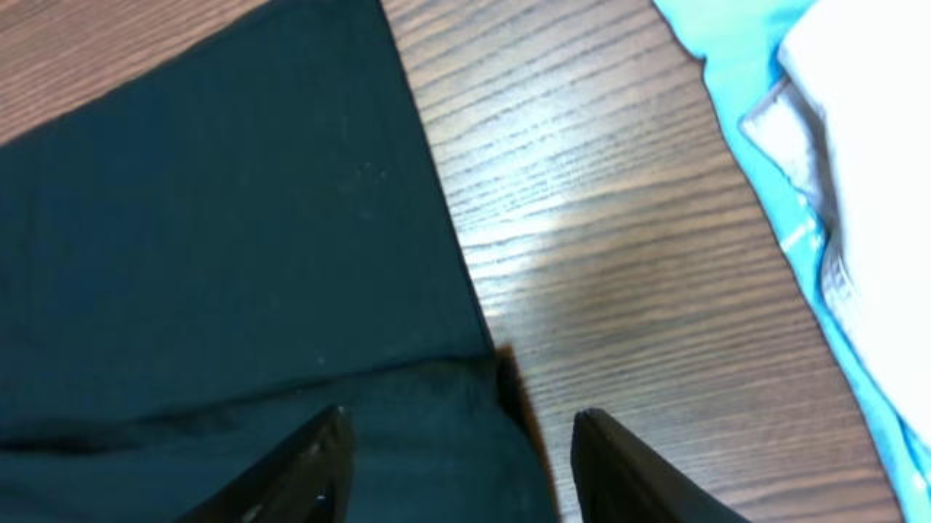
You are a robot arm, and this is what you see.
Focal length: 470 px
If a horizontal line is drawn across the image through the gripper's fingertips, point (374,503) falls below it.
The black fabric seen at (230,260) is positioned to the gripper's left.
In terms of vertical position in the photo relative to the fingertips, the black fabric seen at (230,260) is further up.
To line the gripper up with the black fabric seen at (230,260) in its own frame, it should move 5 in left and 2 in down.
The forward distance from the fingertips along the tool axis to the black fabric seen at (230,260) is 7 in.
